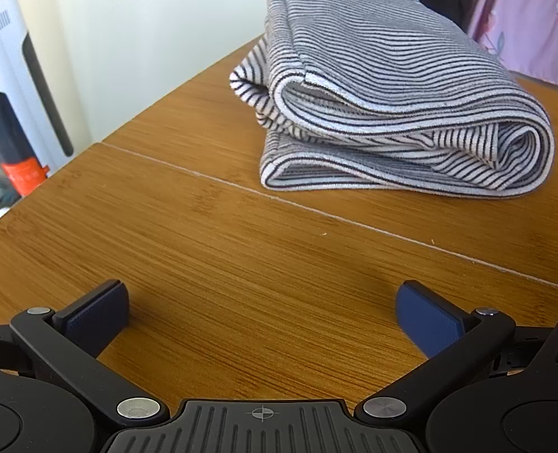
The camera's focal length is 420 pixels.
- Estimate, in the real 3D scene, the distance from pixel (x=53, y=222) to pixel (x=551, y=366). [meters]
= 0.206
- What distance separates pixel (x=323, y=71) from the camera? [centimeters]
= 17.0
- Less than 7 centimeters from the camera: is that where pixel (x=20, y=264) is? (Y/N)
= N.
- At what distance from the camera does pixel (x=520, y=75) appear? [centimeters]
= 101.6
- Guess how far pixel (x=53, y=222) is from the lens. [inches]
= 7.4
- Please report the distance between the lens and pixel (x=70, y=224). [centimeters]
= 18.7
